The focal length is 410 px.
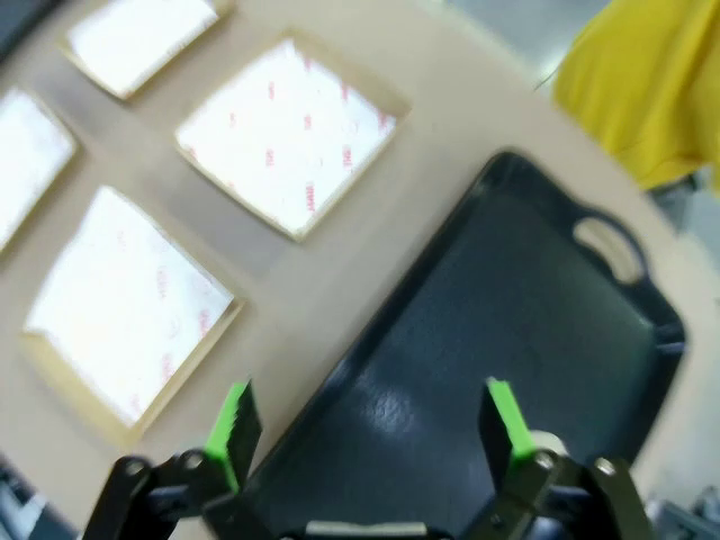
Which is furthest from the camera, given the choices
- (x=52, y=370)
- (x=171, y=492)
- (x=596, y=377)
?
(x=596, y=377)

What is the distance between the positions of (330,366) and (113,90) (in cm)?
30.9

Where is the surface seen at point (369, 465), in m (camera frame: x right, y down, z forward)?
(0.006, 0.138, 0.281)

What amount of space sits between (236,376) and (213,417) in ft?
0.122

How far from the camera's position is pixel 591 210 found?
12.43 inches

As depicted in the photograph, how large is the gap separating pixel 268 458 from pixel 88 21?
0.460m

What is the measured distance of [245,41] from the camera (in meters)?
0.320

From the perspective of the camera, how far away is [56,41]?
0.959 ft

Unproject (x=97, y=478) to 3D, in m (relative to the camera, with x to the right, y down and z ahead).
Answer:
(-0.213, 0.161, 0.252)

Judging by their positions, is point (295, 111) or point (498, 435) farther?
point (295, 111)

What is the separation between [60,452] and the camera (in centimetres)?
24.9

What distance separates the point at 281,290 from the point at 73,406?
0.186 meters

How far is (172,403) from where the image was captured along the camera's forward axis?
27.2 centimetres

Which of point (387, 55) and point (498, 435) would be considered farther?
point (387, 55)

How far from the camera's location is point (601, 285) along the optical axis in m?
0.335

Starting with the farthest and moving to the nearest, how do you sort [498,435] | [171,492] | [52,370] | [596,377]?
[596,377] → [52,370] → [498,435] → [171,492]

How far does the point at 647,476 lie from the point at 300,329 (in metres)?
0.393

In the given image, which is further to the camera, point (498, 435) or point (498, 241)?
point (498, 241)

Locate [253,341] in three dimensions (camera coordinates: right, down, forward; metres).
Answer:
(-0.078, 0.045, 0.287)

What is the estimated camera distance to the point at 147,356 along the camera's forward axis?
273 millimetres

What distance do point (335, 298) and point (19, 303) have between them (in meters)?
0.275

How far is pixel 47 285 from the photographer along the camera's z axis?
0.266 meters

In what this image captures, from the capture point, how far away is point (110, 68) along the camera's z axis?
11.71 inches
